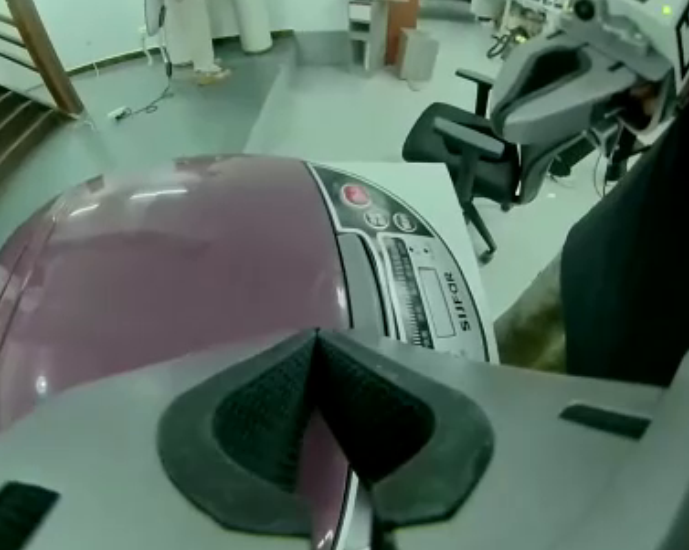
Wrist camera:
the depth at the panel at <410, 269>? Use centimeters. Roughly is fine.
15 centimeters, roughly.
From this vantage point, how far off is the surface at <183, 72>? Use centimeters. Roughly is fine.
Around 168 centimeters.
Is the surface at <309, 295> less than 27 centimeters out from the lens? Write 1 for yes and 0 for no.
1
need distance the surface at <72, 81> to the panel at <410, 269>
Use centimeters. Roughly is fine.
It comes to 423 centimeters.
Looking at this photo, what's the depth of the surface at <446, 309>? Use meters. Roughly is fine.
It's roughly 0.15 meters from the lens.
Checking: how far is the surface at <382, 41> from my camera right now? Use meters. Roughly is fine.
1.88 meters from the camera.
